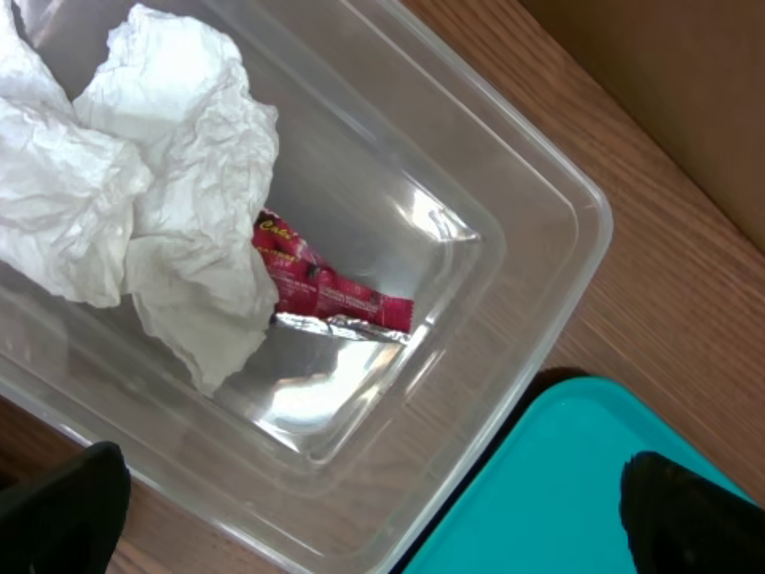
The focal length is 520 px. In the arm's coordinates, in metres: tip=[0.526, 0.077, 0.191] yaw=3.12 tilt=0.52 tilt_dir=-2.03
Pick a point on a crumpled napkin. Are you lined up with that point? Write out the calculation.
Crumpled napkin: at (107, 192)
Where the gripper would land: (291, 353)
Error right in the picture ~ -0.085 m
Error up in the picture ~ 0.076 m
Picture right, in the arm's axes = (cos(yaw), sin(yaw)) = (cos(3.12), sin(3.12)) = (-1.000, 0.022)
Picture up, in the arm's axes = (-sin(yaw), cos(yaw)) = (-0.022, -1.000)
Move = error right * picture right + error up * picture up = -0.085 * (-1.000, 0.022) + 0.076 * (-0.022, -1.000) = (0.083, -0.078) m
Target = tip + move = (0.526, 0.077) + (0.083, -0.078) = (0.609, -0.001) m
Length of the move = sqrt(0.083**2 + (-0.078)**2) = 0.114 m
Lined up (within 0.02 m)? 0.114 >= 0.02, so no
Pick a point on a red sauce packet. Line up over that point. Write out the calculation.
Red sauce packet: at (330, 295)
Where the gripper would land: (291, 353)
Error right in the picture ~ 0.016 m
Error up in the picture ~ 0.031 m
Picture right, in the arm's axes = (cos(yaw), sin(yaw)) = (cos(3.12), sin(3.12)) = (-1.000, 0.022)
Picture up, in the arm's axes = (-sin(yaw), cos(yaw)) = (-0.022, -1.000)
Move = error right * picture right + error up * picture up = 0.016 * (-1.000, 0.022) + 0.031 * (-0.022, -1.000) = (-0.017, -0.031) m
Target = tip + move = (0.526, 0.077) + (-0.017, -0.031) = (0.509, 0.046) m
Length of the move = sqrt((-0.017)**2 + (-0.031)**2) = 0.035 m
Lined up before the move (within 0.02 m)? 0.035 >= 0.02, so no
